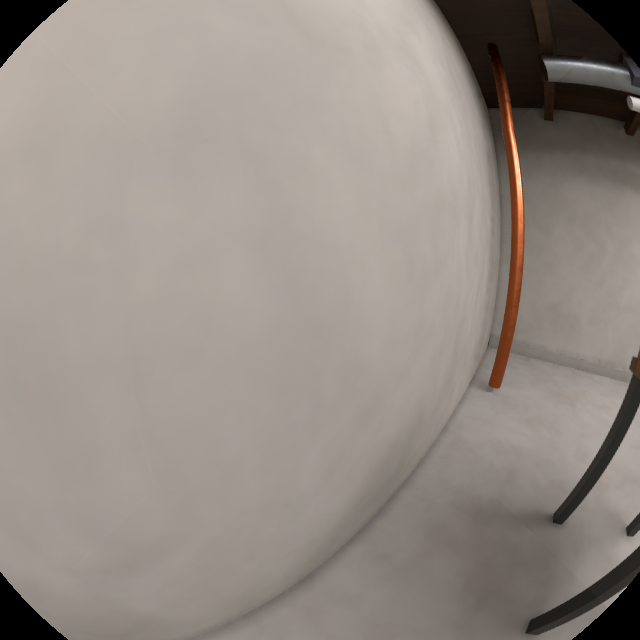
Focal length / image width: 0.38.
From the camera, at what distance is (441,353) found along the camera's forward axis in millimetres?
666

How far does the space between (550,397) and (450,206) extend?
179.9 centimetres

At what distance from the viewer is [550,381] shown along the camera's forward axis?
144.5 cm

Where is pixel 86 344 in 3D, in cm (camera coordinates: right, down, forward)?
(-14.9, 1.6, 10.5)

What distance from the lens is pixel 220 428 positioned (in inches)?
7.53

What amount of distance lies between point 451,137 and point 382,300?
2.085 ft

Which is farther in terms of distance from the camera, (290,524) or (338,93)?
(290,524)

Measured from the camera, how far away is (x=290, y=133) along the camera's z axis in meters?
0.18

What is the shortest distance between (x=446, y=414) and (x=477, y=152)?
4.471 feet

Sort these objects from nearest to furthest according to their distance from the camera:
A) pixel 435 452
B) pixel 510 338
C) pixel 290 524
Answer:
pixel 290 524, pixel 435 452, pixel 510 338

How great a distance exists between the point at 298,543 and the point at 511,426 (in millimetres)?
1342

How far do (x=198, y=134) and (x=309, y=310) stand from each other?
0.19 m

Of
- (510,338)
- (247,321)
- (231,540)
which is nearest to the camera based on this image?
(247,321)

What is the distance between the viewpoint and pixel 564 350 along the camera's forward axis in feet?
5.67

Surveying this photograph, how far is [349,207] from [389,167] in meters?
0.13

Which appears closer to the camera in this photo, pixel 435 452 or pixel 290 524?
pixel 290 524

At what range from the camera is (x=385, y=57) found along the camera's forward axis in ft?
0.82

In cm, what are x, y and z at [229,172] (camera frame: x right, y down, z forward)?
(-6.9, -11.2, 15.4)

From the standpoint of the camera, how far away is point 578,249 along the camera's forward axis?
1473 millimetres

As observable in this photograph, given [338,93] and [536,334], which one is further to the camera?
[536,334]

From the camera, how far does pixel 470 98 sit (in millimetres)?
843

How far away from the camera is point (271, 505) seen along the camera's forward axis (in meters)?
0.26

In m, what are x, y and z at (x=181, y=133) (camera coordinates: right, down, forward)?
(-0.098, -0.132, 0.118)
